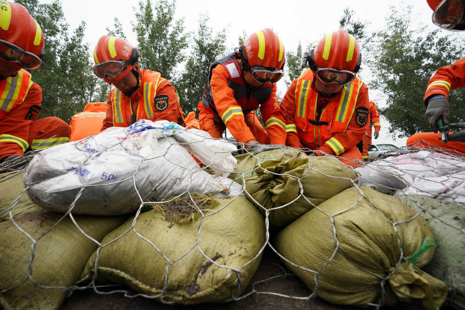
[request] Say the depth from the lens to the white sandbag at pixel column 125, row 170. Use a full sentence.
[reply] In this image, the depth of the white sandbag at pixel column 125, row 170 is roughly 2.5 ft.
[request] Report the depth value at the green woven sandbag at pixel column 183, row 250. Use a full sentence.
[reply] The estimated depth of the green woven sandbag at pixel column 183, row 250 from the camera is 2.2 ft.
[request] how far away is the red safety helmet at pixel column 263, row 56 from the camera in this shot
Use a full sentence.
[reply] The distance between the lens and the red safety helmet at pixel column 263, row 56 is 4.6 ft.
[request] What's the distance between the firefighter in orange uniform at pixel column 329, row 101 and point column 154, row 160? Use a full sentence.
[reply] The direct distance between the firefighter in orange uniform at pixel column 329, row 101 and point column 154, row 160 works out to 3.4 ft.
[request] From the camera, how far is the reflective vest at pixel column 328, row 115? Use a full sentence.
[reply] The range from the camera to the reflective vest at pixel column 328, row 115 is 4.9 ft.
